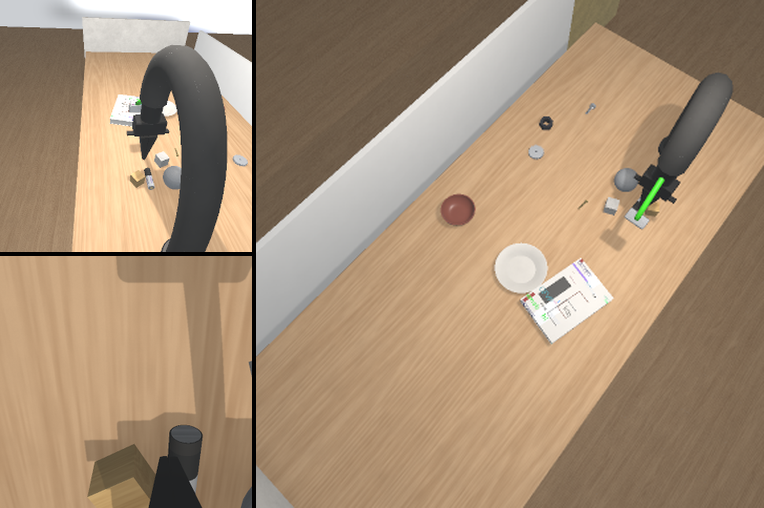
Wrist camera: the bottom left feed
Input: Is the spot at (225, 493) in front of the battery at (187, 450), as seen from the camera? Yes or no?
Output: no
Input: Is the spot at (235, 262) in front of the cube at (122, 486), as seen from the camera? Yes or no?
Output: yes
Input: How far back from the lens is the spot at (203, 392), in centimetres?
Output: Roughly 18.2 cm.
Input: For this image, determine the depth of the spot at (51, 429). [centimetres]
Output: That's 19.8 cm.
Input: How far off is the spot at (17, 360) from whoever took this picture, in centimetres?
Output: Around 17.8 cm.
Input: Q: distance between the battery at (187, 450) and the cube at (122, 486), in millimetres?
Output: It comes to 44 mm.
